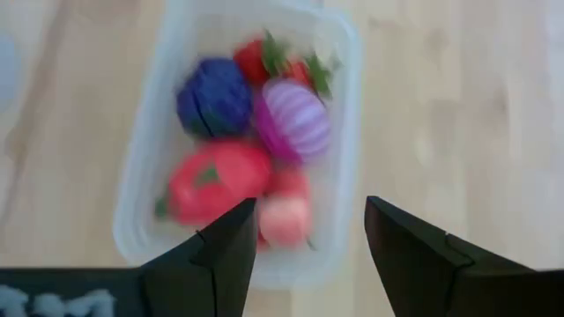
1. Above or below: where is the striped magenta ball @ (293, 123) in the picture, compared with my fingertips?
Above
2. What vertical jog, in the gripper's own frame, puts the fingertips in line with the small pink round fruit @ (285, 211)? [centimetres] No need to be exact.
3 cm down
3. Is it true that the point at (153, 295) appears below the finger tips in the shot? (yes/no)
Yes
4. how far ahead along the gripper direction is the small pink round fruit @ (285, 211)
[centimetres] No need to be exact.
Approximately 5 cm
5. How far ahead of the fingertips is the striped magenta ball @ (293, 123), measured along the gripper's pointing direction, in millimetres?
Approximately 70 mm
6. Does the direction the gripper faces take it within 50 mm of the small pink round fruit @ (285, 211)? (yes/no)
Yes
